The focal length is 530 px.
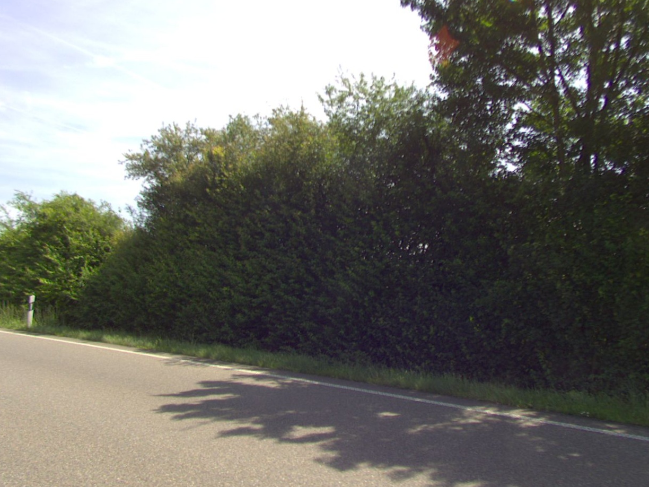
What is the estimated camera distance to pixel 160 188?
1556 cm

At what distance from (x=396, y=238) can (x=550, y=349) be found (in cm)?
349

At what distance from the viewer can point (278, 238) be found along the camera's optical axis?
12.0 meters

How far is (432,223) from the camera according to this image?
9877 millimetres

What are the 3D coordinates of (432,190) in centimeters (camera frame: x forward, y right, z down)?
(992, 201, -96)

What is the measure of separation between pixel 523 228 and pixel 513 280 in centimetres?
137

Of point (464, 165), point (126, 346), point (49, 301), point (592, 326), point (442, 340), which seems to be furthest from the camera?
point (49, 301)

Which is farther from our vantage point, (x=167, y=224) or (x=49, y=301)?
(x=49, y=301)

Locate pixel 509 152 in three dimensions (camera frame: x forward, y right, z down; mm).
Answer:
(9845, 3398, -1612)

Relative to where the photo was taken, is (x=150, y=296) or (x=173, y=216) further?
(x=173, y=216)

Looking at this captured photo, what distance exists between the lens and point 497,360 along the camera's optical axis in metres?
8.56

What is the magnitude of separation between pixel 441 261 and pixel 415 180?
1.61m

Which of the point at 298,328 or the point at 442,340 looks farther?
the point at 298,328

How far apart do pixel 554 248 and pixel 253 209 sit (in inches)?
274

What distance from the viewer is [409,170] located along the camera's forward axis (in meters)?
10.4

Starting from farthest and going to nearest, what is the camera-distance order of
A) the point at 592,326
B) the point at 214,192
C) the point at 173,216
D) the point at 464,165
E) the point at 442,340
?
the point at 173,216 > the point at 214,192 > the point at 464,165 > the point at 442,340 > the point at 592,326

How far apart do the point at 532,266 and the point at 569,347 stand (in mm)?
1350

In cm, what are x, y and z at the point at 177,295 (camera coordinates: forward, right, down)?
(1332, -374, 129)

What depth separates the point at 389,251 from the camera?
1025cm

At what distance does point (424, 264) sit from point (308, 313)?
2637 mm

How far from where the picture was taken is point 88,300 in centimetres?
1666

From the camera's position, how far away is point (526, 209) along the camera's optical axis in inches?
385

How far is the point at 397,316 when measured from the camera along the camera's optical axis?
9.64m
